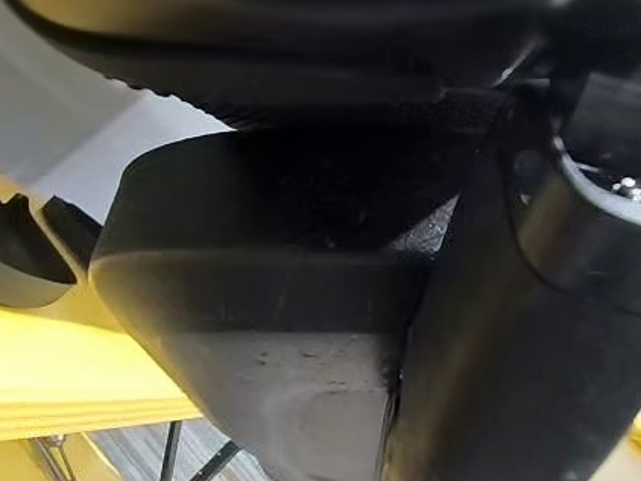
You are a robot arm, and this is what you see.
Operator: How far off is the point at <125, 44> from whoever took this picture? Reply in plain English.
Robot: Somewhere near 7.7 cm.
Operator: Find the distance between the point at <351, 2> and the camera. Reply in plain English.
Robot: About 6.3 cm from the camera.
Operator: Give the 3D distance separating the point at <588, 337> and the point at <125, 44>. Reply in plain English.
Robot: ~8.6 cm
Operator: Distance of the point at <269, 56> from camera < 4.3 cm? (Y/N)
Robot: N
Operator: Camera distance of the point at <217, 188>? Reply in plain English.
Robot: It's roughly 11.0 cm from the lens.
